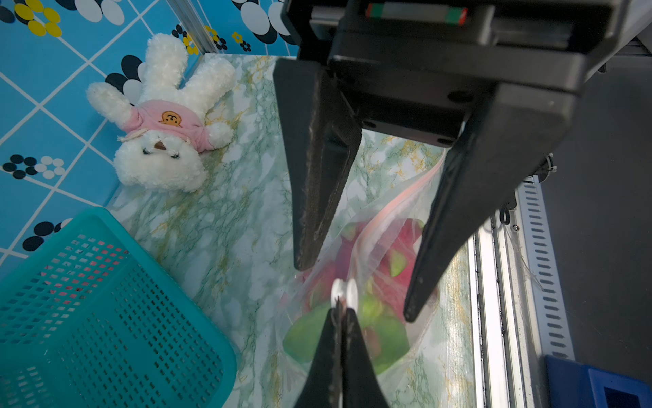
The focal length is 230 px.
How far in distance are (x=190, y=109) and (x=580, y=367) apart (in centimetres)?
71.5

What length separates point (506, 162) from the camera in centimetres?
6.4

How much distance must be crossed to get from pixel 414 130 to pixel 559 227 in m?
0.433

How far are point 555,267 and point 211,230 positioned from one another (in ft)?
1.921

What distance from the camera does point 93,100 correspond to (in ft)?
1.224

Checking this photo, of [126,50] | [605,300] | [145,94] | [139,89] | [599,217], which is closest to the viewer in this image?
[605,300]

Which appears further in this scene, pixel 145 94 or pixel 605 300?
pixel 145 94

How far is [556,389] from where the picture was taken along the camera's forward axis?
282mm

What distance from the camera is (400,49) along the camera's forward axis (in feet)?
0.231

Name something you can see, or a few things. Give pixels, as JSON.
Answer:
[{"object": "white slider", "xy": [344, 291]}]

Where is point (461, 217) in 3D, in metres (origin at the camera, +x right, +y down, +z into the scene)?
(0.039, 0.008, 0.072)

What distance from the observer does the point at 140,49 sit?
1.737 ft

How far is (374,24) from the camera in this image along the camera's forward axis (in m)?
0.074

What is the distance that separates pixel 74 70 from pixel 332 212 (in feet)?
2.015

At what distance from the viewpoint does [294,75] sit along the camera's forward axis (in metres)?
0.083

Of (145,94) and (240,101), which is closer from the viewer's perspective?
(145,94)

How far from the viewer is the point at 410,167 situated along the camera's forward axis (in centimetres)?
45.3

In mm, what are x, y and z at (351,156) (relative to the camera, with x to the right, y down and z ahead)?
(9, -19, 129)
